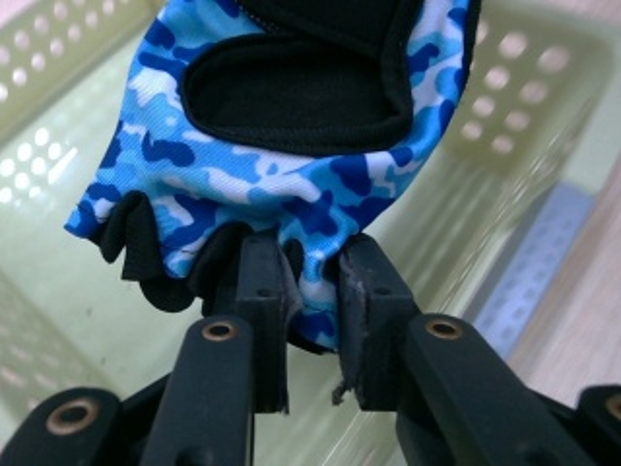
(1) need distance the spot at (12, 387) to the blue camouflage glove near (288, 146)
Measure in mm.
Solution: 106 mm.
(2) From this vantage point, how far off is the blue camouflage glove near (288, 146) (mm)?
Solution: 82 mm.
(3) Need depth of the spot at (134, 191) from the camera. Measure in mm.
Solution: 90 mm.
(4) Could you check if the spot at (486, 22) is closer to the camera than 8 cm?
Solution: No.
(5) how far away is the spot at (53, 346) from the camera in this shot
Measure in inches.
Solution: 6.8 in.
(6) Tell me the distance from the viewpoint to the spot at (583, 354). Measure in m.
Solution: 0.180 m.
